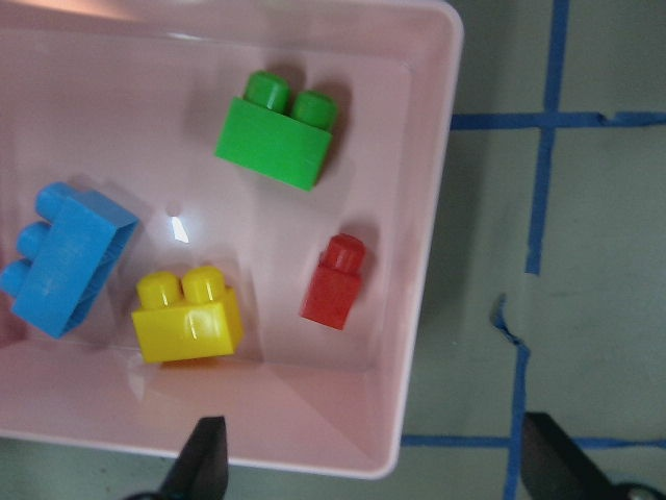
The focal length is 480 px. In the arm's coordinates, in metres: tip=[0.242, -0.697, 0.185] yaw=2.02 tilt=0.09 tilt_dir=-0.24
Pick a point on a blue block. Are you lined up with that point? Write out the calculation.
Blue block: at (73, 252)
Spot straight below the gripper: (368, 289)
Error right in the picture ≈ -0.189 m
Error up in the picture ≈ 0.033 m
Picture right, in the arm's axes = (cos(yaw), sin(yaw)) = (cos(2.02), sin(2.02)) = (-0.434, 0.901)
Picture up, in the arm's axes = (-sin(yaw), cos(yaw)) = (-0.901, -0.434)
Move = error right * picture right + error up * picture up = -0.189 * (-0.434, 0.901) + 0.033 * (-0.901, -0.434) = (0.052, -0.185) m
New position = tip + move = (0.242, -0.697) + (0.052, -0.185) = (0.294, -0.882) m
Length of the move = sqrt(0.052^2 + (-0.185)^2) = 0.192 m
Lined up (within 0.02 m)? 0.192 >= 0.02, so no
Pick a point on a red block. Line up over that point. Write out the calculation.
Red block: at (334, 289)
Spot straight below the gripper: (368, 289)
Error right in the picture ≈ -0.023 m
Error up in the picture ≈ 0.008 m
Picture right, in the arm's axes = (cos(yaw), sin(yaw)) = (cos(2.02), sin(2.02)) = (-0.434, 0.901)
Picture up, in the arm's axes = (-sin(yaw), cos(yaw)) = (-0.901, -0.434)
Move = error right * picture right + error up * picture up = -0.023 * (-0.434, 0.901) + 0.008 * (-0.901, -0.434) = (0.003, -0.024) m
New position = tip + move = (0.242, -0.697) + (0.003, -0.024) = (0.245, -0.721) m
Length of the move = sqrt(0.003^2 + (-0.024)^2) = 0.024 m
Already lined up (within 0.02 m)? 0.024 >= 0.02, so no
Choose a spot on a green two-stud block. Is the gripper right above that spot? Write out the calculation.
Green two-stud block: at (266, 141)
Spot straight below the gripper: (368, 289)
Error right in the picture ≈ -0.062 m
Error up in the picture ≈ 0.102 m
Picture right, in the arm's axes = (cos(yaw), sin(yaw)) = (cos(2.02), sin(2.02)) = (-0.434, 0.901)
Picture up, in the arm's axes = (-sin(yaw), cos(yaw)) = (-0.901, -0.434)
Move = error right * picture right + error up * picture up = -0.062 * (-0.434, 0.901) + 0.102 * (-0.901, -0.434) = (-0.065, -0.100) m
New position = tip + move = (0.242, -0.697) + (-0.065, -0.100) = (0.177, -0.797) m
Length of the move = sqrt((-0.065)^2 + (-0.100)^2) = 0.119 m
Lined up (within 0.02 m)? 0.119 >= 0.02, so no
